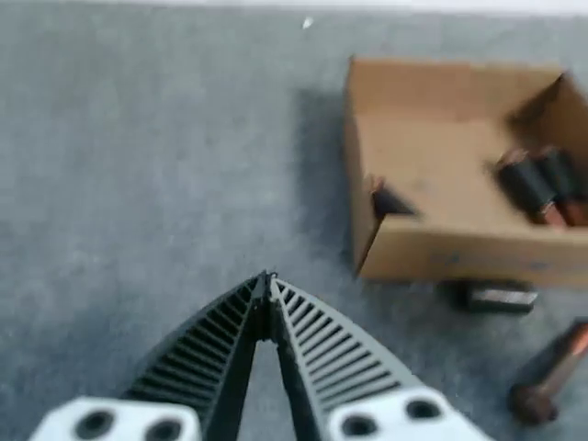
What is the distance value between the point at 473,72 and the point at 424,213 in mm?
111

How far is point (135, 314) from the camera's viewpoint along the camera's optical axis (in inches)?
8.62

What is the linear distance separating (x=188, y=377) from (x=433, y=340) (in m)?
0.165

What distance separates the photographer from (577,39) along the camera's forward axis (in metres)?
0.414

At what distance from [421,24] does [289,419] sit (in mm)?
386

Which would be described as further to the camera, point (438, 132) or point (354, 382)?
point (438, 132)

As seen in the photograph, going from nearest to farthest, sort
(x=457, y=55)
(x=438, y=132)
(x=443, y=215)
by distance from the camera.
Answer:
(x=443, y=215) < (x=438, y=132) < (x=457, y=55)

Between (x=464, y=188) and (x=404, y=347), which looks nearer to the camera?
(x=404, y=347)

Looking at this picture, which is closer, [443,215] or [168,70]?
[443,215]

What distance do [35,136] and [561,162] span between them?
0.364 meters

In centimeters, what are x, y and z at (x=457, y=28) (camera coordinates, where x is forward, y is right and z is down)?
(41.4, 16.3, -19.1)

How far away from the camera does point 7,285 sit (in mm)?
226

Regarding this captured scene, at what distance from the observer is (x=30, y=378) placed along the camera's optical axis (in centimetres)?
19.8

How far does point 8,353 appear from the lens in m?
0.204

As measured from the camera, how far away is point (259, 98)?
33.2cm

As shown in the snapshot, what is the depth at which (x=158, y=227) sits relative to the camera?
253 millimetres

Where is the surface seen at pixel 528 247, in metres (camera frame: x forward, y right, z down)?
(0.203, 0.115, 0.013)

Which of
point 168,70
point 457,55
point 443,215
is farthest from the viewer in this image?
point 457,55

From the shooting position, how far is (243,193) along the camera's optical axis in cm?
27.2

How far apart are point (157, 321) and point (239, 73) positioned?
0.223 metres

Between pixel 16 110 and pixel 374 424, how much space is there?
346 mm

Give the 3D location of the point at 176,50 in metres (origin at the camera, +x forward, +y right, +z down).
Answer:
(0.367, -0.103, -0.149)

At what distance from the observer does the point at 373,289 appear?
234 mm
